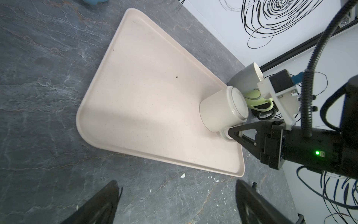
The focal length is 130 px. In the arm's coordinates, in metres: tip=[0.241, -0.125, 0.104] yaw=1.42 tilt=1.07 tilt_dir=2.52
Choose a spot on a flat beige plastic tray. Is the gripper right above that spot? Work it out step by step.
Flat beige plastic tray: pixel (145, 97)
Where the gripper would land: (127, 182)
Error right in the image ≈ 0.010 m
Error up in the image ≈ 0.124 m
Image right, in the arm's axes = (cos(yaw), sin(yaw)) = (cos(1.42), sin(1.42)) = (0.150, 0.989)
Image up, in the arm's axes = (-sin(yaw), cos(yaw)) = (-0.989, 0.150)
Move = error right × image right + error up × image up = 0.010 × (0.150, 0.989) + 0.124 × (-0.989, 0.150) = (-0.121, 0.028) m
Target = tip + move = (0.241, -0.125) + (-0.121, 0.028) = (0.120, -0.097) m
Length of the move = √((-0.121)² + 0.028²) = 0.124 m
Lined up (within 0.02 m)? 0.124 ≥ 0.02, so no
